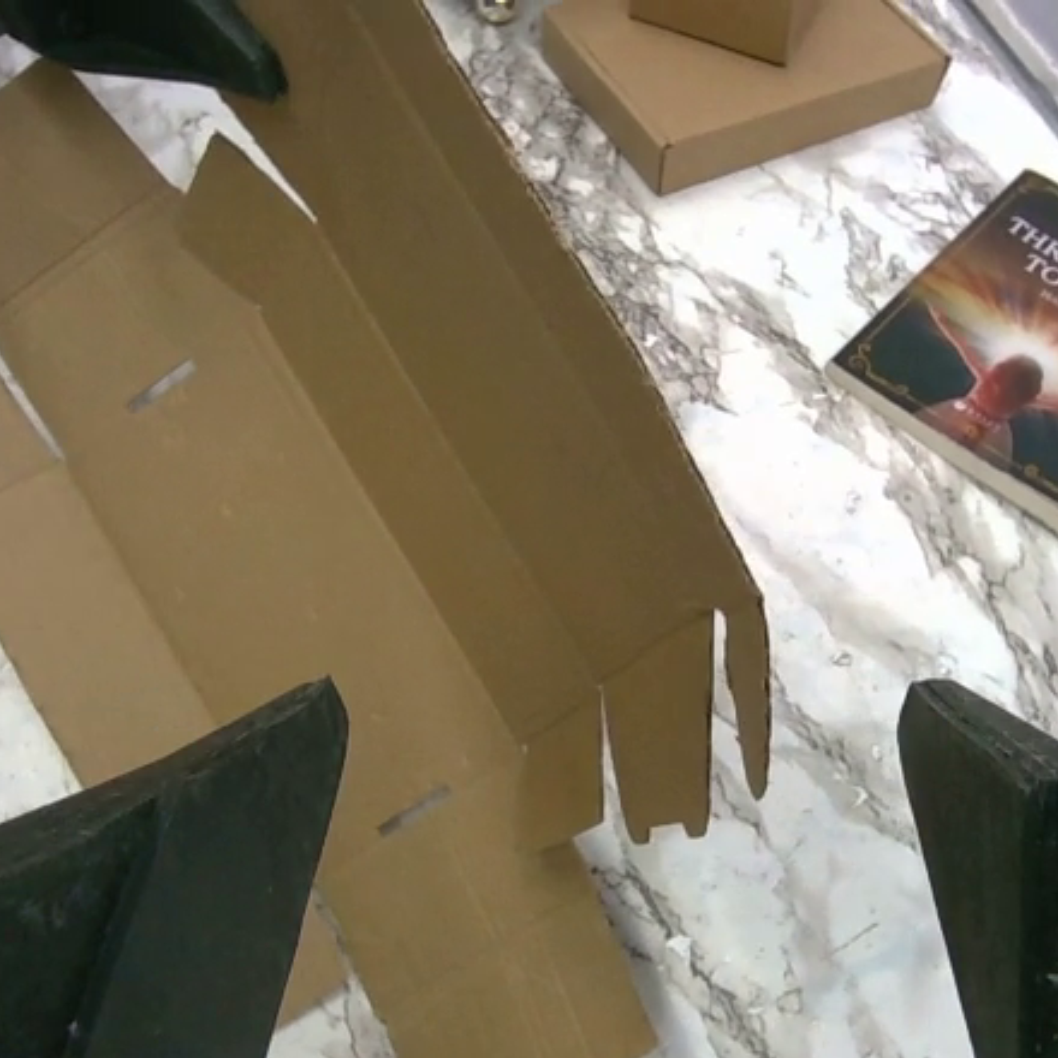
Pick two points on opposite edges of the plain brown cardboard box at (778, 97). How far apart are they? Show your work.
Physical size ≈ 21.7 cm
Opposite edges: (575, 97), (934, 97)
Apparent size = 934 − 575 = 359 px
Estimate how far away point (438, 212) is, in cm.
23.5
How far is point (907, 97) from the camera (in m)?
0.56
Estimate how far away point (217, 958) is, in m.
0.10
